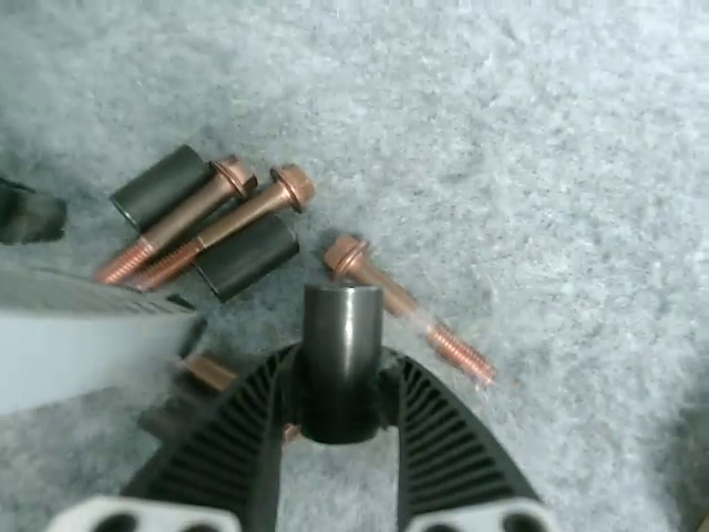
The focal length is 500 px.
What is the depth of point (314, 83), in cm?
21.5
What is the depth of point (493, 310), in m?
0.181
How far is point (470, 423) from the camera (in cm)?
9.7
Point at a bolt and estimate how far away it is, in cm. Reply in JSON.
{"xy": [346, 257], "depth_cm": 16.9}
